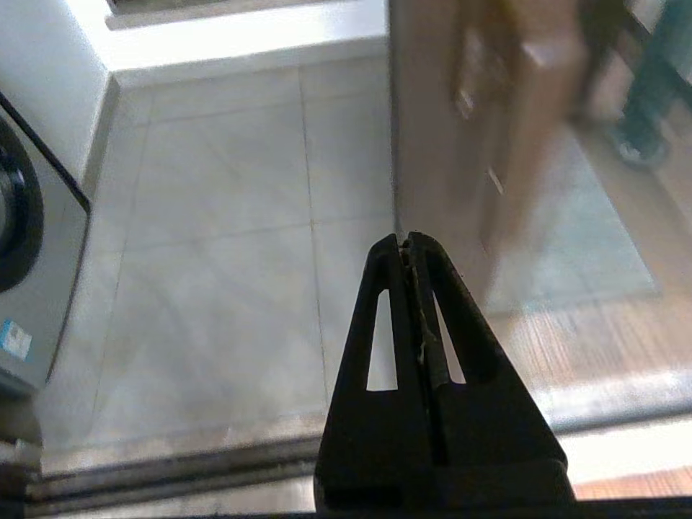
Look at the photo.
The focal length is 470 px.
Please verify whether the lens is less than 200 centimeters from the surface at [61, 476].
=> Yep.
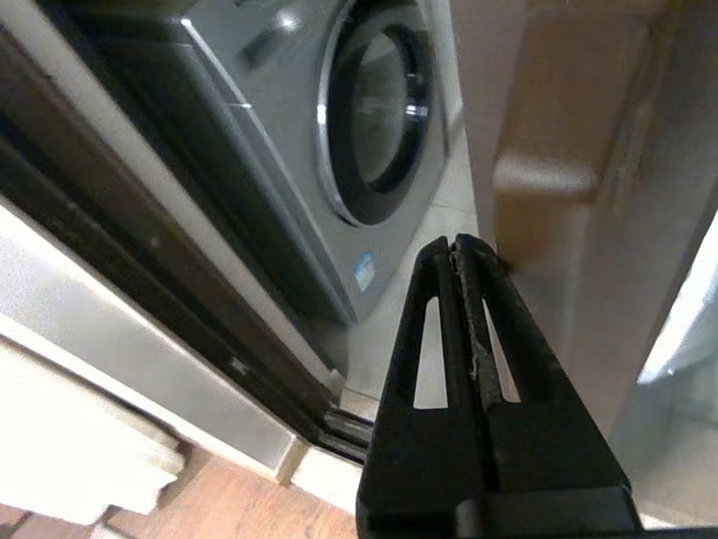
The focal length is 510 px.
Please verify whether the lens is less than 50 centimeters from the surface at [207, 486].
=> Nope.
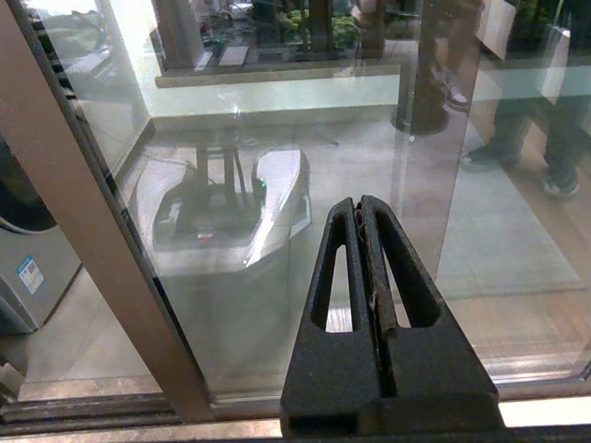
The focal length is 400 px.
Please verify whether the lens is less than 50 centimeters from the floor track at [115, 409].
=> Nope.
